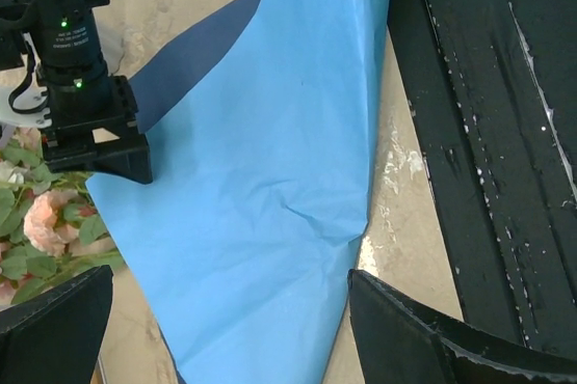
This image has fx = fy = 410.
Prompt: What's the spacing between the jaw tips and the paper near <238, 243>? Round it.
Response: I estimate 29 centimetres.

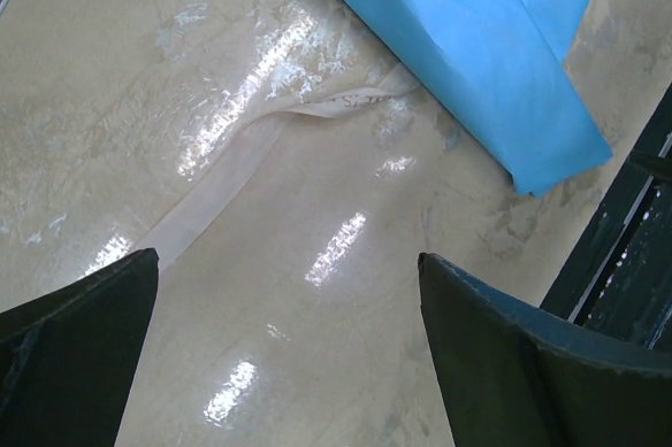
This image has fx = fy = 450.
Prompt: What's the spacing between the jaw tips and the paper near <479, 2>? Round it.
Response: I estimate 24 centimetres.

